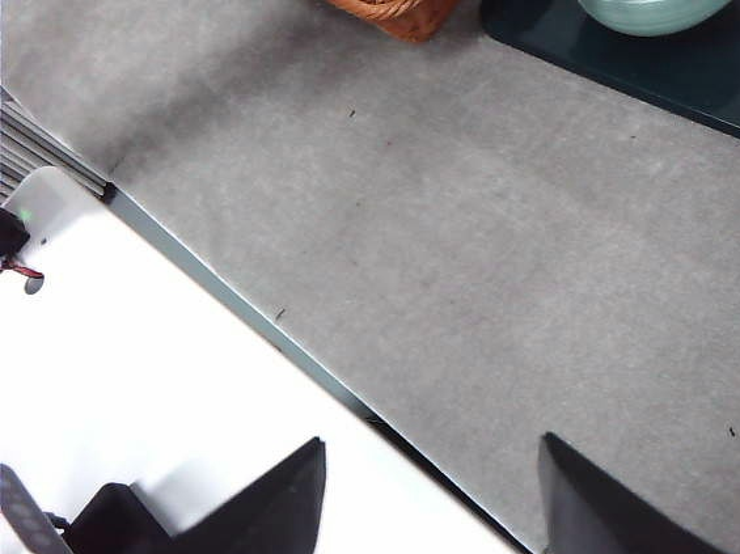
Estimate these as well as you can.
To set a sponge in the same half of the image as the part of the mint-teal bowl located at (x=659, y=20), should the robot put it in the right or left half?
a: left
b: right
b
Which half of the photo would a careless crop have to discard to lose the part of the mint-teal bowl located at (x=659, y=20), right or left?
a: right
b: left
a
